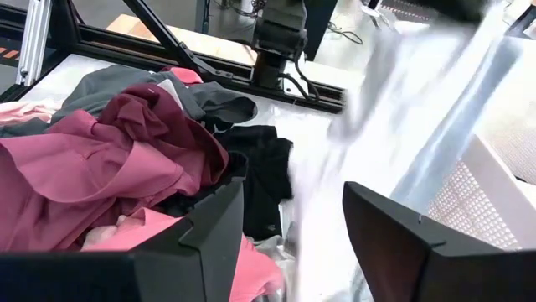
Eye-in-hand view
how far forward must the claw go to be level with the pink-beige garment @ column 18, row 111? 201 mm or so.
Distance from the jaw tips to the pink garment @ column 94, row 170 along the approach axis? I'd say 123 mm.
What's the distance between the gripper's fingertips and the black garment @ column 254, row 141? 278 mm away.
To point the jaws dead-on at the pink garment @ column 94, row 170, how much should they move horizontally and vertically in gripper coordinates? Go 165 mm to the left and 46 mm down.
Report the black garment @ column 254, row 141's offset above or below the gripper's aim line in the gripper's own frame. The gripper should go 68 mm down.
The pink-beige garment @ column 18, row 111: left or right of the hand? Left!
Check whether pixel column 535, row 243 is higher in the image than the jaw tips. No.
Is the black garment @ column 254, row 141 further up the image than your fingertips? Yes.
